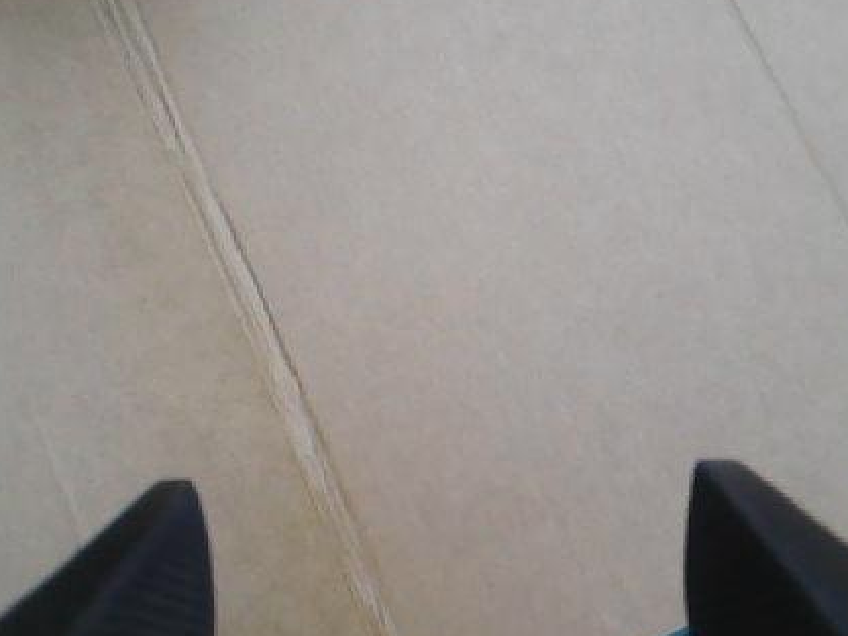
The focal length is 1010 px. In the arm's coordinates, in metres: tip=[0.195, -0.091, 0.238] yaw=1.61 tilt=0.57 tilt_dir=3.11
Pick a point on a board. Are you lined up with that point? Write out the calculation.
Board: pixel (508, 249)
Where the gripper would land: (421, 513)
Error right in the image ~ 0.028 m
Error up in the image ~ 0.076 m
Image right, in the arm's axes = (cos(yaw), sin(yaw)) = (cos(1.61), sin(1.61)) = (-0.039, 0.999)
Image up, in the arm's axes = (-sin(yaw), cos(yaw)) = (-0.999, -0.039)
Move = error right * image right + error up * image up = 0.028 * (-0.039, 0.999) + 0.076 * (-0.999, -0.039) = (-0.077, 0.025) m
New position = tip + move = (0.195, -0.091) + (-0.077, 0.025) = (0.118, -0.066) m
Distance to move = sqrt((-0.077)**2 + 0.025**2) = 0.081 m
Lined up (within 0.02 m)? 0.081 >= 0.02, so no
